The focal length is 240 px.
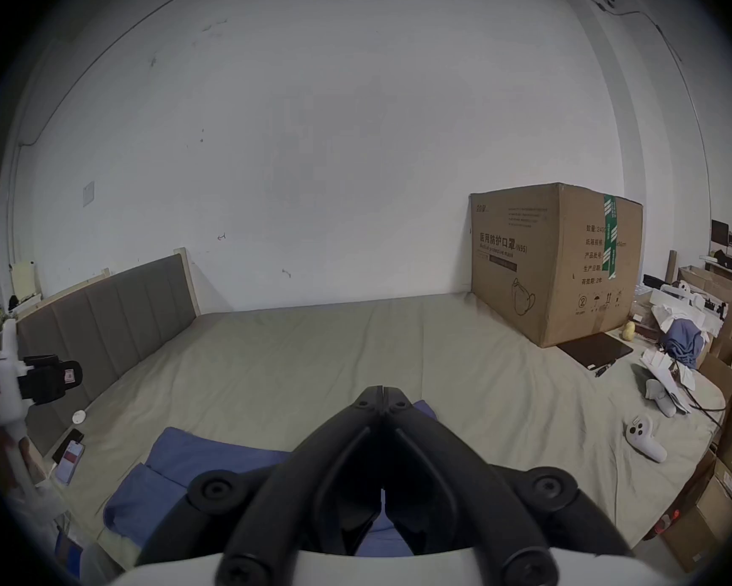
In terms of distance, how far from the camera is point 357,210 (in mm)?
1056

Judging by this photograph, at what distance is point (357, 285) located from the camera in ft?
3.810

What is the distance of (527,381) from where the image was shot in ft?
1.561

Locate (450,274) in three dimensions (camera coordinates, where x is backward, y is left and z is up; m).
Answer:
(-1.155, -0.424, 0.091)

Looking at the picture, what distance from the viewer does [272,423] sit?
0.444 metres

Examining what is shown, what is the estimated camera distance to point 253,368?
2.148 ft

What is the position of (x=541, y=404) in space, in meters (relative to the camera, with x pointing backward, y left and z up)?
(-0.395, -0.379, -0.247)

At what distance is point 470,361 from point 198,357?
896mm

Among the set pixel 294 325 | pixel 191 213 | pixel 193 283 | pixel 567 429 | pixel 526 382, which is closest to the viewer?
pixel 567 429

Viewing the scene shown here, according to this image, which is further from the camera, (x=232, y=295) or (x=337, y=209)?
(x=232, y=295)

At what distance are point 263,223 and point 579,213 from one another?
1.248 meters

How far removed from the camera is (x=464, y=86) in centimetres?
83.9

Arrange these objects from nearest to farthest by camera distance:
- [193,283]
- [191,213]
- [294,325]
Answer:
[294,325] < [191,213] < [193,283]

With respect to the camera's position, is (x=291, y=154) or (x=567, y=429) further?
(x=291, y=154)

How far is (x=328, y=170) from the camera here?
996 millimetres

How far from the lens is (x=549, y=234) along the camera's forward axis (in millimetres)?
538

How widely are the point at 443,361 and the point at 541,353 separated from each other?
307 mm

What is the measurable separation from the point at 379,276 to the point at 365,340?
1.468ft

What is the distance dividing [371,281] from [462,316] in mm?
467

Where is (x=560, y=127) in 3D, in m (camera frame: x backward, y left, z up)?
(-0.867, -1.123, 0.972)

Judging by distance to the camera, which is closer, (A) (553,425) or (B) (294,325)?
(A) (553,425)

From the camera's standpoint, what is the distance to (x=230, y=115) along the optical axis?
875 millimetres

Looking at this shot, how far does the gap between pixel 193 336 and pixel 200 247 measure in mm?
486
